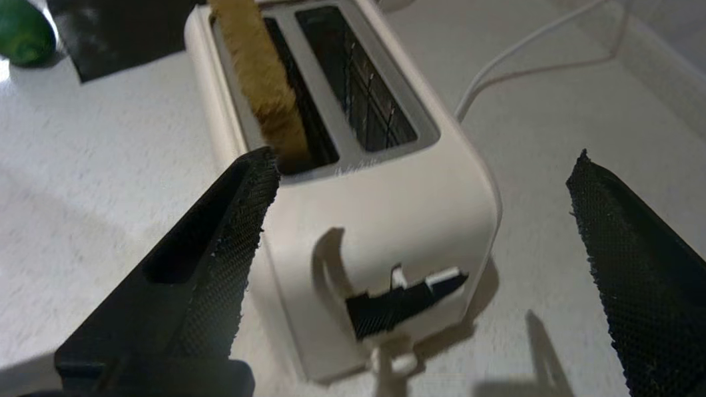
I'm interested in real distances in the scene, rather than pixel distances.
> Please give distance of the spot at x=450, y=362 from the spot at x=612, y=123.
12.9 in.
> which one closer to camera, the spot at x=450, y=362 or the spot at x=70, y=134?
The spot at x=450, y=362.
> The spot at x=543, y=356 or the spot at x=84, y=342: which one is nearer the camera?
The spot at x=84, y=342.
> Camera distance of the spot at x=643, y=353?
3.1 in.
> Let me know the depth of the spot at x=612, y=123.
17.8 in.
> Please verify whether the lens is less than 4 in from the spot at x=210, y=29. (yes/no)
No.
